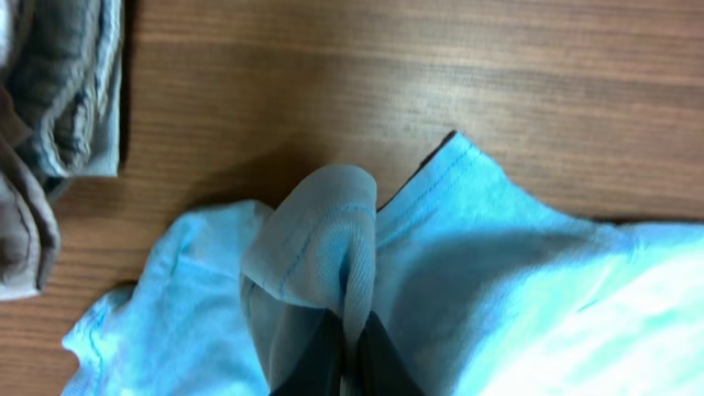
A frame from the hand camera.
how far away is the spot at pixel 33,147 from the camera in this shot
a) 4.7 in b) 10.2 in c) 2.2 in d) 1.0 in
a
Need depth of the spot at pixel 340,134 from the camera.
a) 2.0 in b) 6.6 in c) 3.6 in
b
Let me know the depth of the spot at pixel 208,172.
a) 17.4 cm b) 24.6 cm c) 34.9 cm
a
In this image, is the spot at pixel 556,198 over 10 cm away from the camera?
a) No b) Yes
b
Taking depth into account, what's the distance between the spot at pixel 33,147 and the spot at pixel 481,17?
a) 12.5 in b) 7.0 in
b
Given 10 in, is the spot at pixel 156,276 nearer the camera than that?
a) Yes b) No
a
